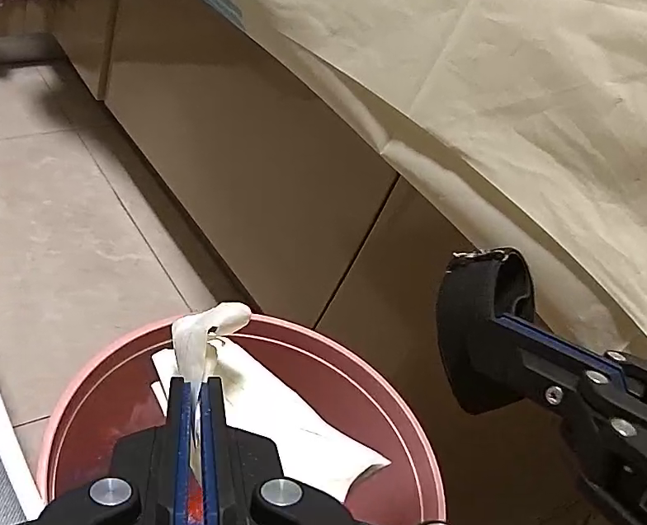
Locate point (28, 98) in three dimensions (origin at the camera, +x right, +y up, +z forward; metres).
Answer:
(-0.621, 0.366, 0.925)

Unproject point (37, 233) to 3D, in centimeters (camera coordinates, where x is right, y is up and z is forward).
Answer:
(-43.0, 4.6, 68.2)

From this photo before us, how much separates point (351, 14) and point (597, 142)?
18.9 centimetres

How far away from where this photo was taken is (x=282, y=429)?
0.462ft

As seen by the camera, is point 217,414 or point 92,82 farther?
point 92,82

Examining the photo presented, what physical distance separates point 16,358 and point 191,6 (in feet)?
1.631

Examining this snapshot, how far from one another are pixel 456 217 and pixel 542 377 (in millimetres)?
180

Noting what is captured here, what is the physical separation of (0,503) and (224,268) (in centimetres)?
60.7

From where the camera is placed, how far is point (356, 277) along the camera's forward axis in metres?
0.473

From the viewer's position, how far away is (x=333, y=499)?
0.078 meters

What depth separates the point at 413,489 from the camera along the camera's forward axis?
0.321m

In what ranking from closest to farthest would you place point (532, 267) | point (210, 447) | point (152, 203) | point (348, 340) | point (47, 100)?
point (210, 447)
point (532, 267)
point (348, 340)
point (152, 203)
point (47, 100)

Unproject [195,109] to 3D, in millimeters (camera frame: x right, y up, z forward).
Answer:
(-158, 197, 613)

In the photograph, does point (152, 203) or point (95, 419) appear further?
point (152, 203)

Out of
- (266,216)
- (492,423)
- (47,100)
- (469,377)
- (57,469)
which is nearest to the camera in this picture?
(469,377)

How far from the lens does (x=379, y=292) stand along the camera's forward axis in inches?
18.01

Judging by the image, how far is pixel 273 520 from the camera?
0.242 ft

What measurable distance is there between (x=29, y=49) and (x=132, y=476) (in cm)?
125.6

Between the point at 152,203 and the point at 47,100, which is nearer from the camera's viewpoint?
the point at 152,203

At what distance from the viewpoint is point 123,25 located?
2.315 feet

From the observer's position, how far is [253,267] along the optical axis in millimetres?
597

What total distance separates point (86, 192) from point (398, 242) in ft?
1.940

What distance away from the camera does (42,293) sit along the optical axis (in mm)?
613
